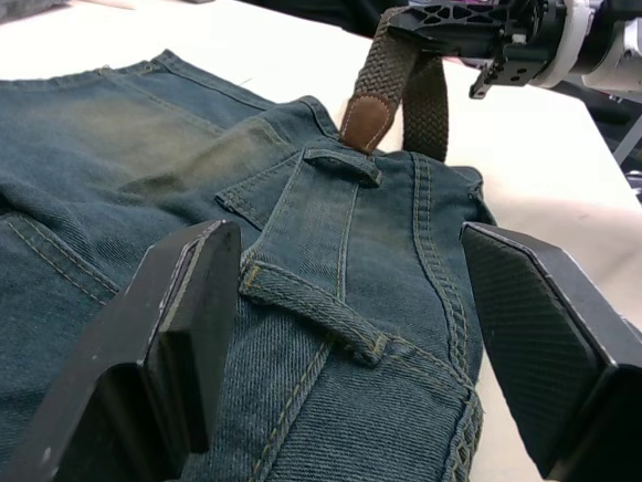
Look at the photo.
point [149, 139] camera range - 11 inches
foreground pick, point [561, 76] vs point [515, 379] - point [515, 379]
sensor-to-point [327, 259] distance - 8 inches
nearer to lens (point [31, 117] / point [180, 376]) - point [180, 376]
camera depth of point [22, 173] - 9 inches
